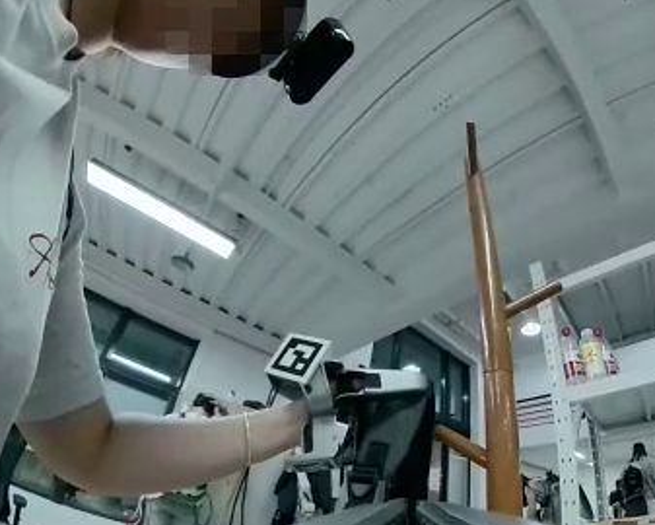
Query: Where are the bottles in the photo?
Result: on the white shelf
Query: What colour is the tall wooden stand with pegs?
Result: brown
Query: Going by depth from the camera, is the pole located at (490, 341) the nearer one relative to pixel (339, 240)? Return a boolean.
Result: True
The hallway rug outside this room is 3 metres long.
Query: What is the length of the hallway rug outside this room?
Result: The hallway rug is 3 metres long.
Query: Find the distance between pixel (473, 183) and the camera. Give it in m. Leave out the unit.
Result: 0.49
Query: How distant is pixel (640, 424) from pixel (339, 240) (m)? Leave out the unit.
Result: 2.29
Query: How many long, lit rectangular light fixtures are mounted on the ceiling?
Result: There is one long, lit rectangular light fixture on the ceiling.
